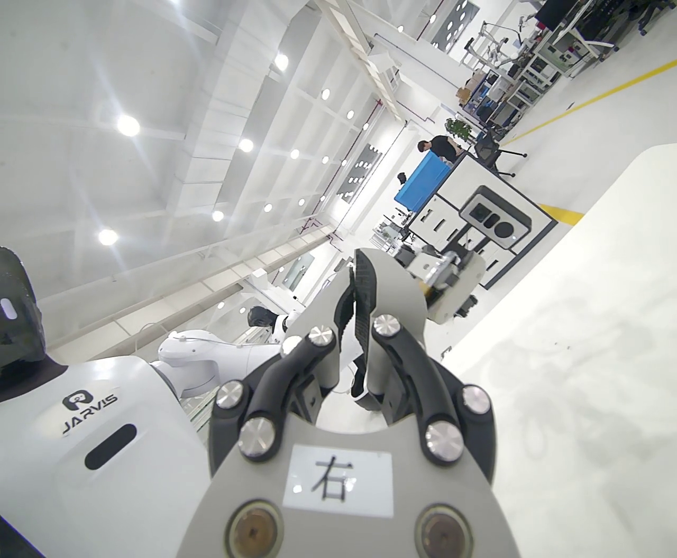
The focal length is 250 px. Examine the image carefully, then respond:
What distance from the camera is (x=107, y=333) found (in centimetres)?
328.4

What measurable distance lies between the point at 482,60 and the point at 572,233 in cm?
672.6

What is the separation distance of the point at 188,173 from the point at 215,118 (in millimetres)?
783

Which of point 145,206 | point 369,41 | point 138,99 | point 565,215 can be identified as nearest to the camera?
point 565,215

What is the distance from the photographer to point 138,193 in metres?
2.925

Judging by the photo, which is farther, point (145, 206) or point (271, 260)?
point (271, 260)

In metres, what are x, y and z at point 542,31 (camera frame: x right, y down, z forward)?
(3.551, -4.191, 4.022)

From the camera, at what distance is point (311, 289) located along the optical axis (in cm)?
660.7

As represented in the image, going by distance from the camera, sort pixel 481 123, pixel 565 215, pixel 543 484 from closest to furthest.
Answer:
pixel 543 484 → pixel 565 215 → pixel 481 123

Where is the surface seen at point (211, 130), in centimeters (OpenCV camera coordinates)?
(-167.5, -172.9, 307.4)

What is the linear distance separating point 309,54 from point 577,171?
12.864ft

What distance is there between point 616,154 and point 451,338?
1861 millimetres

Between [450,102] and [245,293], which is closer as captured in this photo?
[450,102]

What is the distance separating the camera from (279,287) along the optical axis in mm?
6615

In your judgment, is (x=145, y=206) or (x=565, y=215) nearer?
(x=565, y=215)

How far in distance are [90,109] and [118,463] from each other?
316.6cm

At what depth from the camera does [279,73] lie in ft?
11.421

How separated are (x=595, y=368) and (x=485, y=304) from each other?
1.973 meters

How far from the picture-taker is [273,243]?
6.327 m

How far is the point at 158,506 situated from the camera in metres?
0.301

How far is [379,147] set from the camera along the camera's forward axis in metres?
6.290

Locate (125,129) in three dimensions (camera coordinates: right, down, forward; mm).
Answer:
(-2260, -1413, 2394)

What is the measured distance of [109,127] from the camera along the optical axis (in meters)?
2.248
